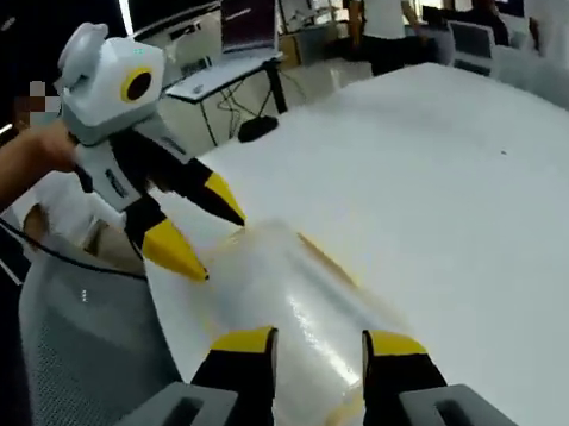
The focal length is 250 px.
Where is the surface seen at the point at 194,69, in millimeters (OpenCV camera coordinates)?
(-2113, -3208, 4780)

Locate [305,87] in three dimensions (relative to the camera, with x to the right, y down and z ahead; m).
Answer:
(0.251, -1.757, 3.212)

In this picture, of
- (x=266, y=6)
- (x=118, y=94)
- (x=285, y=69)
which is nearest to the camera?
(x=118, y=94)

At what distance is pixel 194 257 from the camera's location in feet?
0.512

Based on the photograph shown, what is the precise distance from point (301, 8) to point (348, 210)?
5.977 m

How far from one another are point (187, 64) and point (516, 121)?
19.669 feet

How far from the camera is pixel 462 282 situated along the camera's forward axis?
0.666 feet

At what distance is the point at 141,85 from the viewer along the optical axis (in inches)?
5.51

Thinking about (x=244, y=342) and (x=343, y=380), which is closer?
(x=244, y=342)

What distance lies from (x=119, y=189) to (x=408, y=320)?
0.849 feet

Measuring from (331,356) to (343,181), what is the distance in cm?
24.6

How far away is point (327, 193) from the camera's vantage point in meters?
0.352

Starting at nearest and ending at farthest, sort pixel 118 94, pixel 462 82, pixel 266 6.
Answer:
1. pixel 118 94
2. pixel 266 6
3. pixel 462 82

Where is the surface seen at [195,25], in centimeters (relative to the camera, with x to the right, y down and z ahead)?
(-215.1, -420.1, 428.2)

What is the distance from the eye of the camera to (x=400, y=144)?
0.397 metres

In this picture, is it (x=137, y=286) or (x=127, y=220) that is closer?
(x=127, y=220)

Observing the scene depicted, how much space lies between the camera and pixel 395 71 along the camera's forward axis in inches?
29.64

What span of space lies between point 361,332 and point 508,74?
1.059 metres

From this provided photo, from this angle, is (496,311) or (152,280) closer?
(496,311)

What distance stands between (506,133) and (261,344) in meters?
0.579

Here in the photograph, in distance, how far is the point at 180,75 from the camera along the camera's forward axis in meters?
4.755

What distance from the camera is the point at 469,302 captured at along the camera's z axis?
18.5 centimetres

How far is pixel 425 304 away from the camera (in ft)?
0.665
